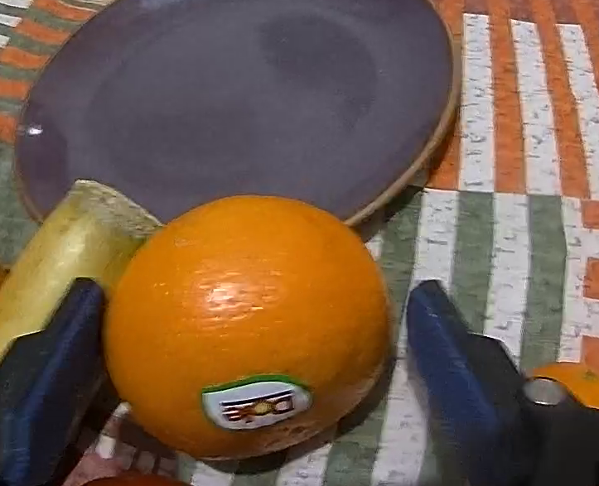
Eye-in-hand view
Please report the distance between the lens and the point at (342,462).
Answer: 122mm
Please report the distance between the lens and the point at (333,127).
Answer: 191mm
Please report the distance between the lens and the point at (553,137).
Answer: 170mm
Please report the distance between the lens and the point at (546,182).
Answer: 160mm
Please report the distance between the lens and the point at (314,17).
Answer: 224mm
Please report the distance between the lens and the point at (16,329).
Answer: 116mm
